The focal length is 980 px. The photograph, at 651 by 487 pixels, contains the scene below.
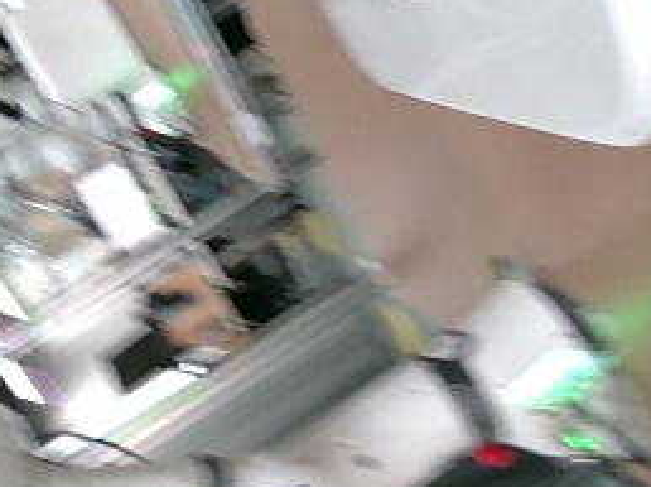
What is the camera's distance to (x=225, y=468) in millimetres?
986

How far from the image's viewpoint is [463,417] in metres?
0.998

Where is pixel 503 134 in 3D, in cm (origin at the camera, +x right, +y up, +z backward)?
(16.2, 9.7, -90.0)

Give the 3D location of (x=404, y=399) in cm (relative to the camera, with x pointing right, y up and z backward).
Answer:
(8.1, -16.1, -99.2)

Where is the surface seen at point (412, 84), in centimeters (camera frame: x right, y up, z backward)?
(5.1, 9.2, -57.8)

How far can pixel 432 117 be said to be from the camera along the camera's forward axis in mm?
1039

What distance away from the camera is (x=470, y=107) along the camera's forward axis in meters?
0.519

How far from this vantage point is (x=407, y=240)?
1416 millimetres

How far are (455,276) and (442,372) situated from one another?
0.296 meters

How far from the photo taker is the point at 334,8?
62.1 cm

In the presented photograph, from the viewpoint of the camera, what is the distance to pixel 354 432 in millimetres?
969

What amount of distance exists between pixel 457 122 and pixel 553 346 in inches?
9.65

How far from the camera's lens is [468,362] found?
1.002 m

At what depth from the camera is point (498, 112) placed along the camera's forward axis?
493mm

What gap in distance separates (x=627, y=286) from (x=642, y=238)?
3.33 inches

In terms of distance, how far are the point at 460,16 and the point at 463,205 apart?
650 mm

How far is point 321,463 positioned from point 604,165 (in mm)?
397

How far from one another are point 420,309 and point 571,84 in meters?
1.172
